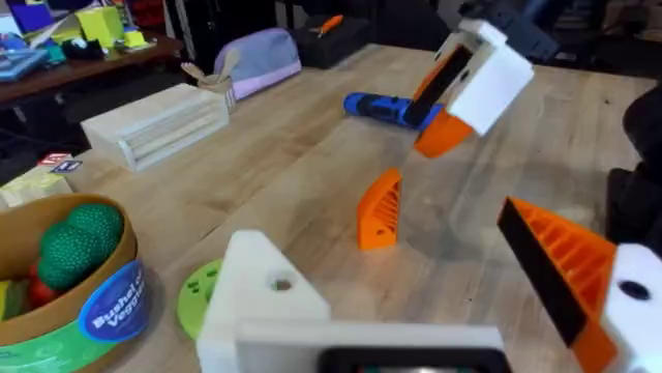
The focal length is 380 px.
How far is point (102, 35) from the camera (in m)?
1.41
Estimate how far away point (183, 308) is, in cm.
33.0
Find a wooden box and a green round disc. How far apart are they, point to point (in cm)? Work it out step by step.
Wooden box: pixel (137, 134), depth: about 54.3 cm
Green round disc: pixel (197, 291), depth: about 34.6 cm
Gap across the image: about 23.3 cm
Depth gap = 54.3 - 34.6 = 19.7 cm
Distance = sqrt(gap across the image^2 + depth gap^2) = sqrt(23.3^2 + 19.7^2) = 30.5 cm
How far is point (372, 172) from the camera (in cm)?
51.6
